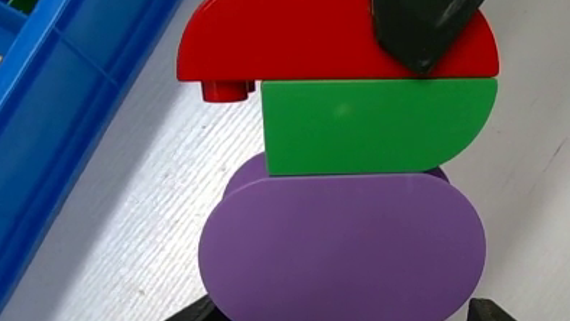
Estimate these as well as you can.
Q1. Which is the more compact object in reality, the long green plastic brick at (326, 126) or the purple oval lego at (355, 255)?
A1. long green plastic brick

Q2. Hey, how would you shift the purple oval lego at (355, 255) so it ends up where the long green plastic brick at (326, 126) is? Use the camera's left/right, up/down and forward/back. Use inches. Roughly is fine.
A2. 0 left; 1 up; 0 back

